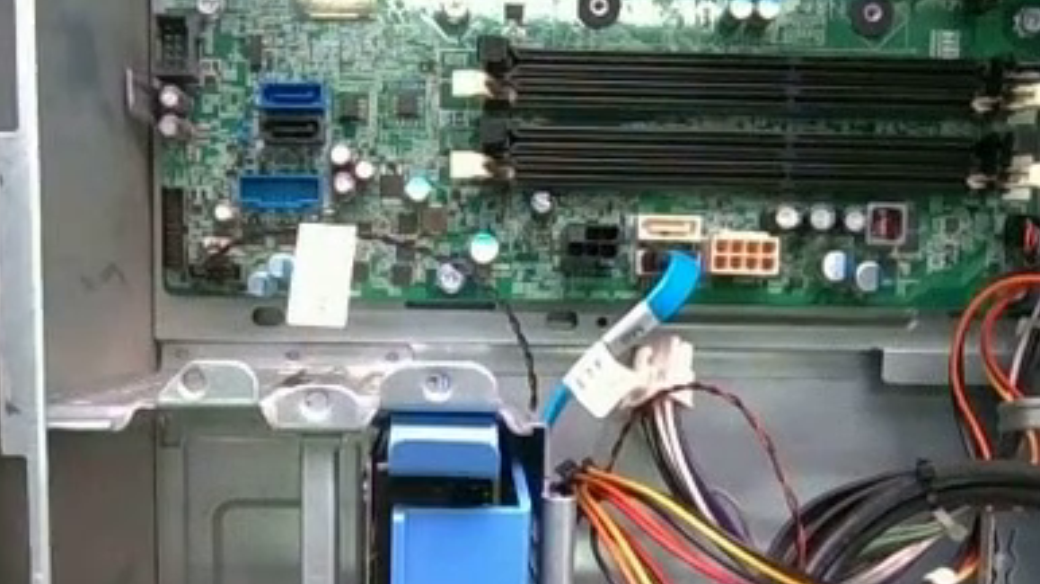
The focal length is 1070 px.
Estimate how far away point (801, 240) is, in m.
0.29
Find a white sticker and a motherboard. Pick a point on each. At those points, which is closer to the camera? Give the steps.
White sticker: at (319, 302), depth: about 23.5 cm
Motherboard: at (540, 28), depth: about 28.9 cm
Compare the depths: 23.5 < 28.9
Closer: white sticker
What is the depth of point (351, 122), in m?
0.29
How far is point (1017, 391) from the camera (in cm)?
28.3
